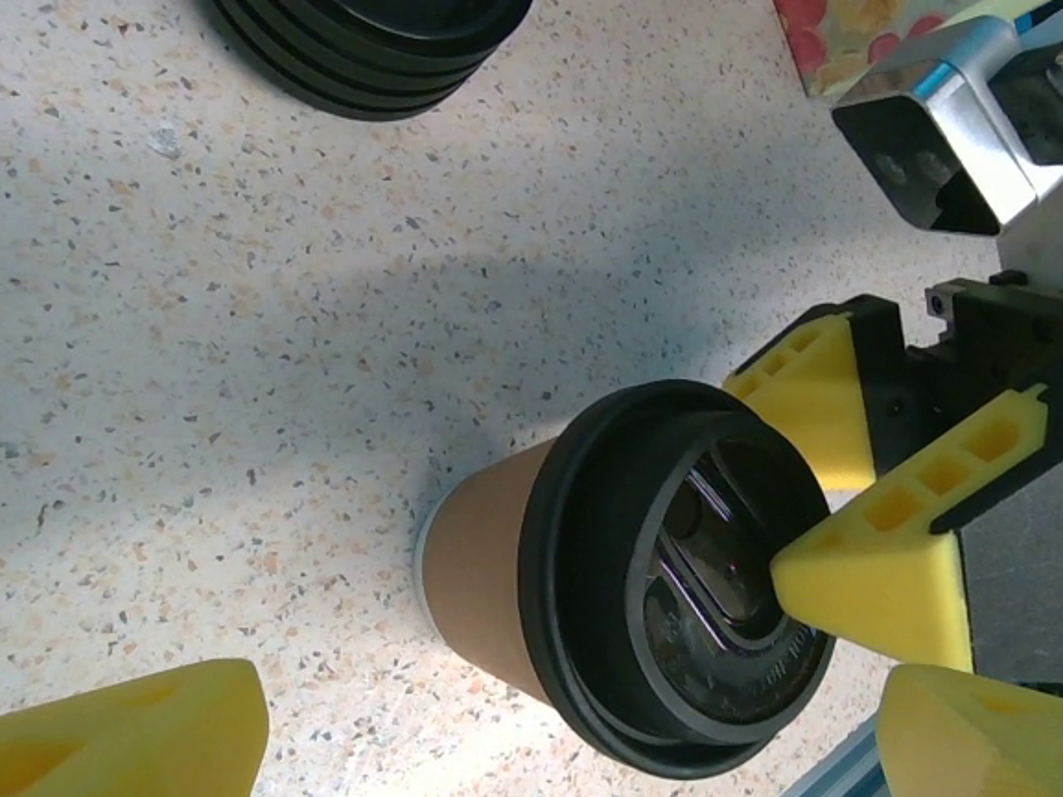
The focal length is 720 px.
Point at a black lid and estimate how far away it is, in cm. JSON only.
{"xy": [667, 656], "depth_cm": 14.4}
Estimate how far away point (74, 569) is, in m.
0.17
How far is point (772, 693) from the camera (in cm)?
15.8
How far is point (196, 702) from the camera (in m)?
0.08
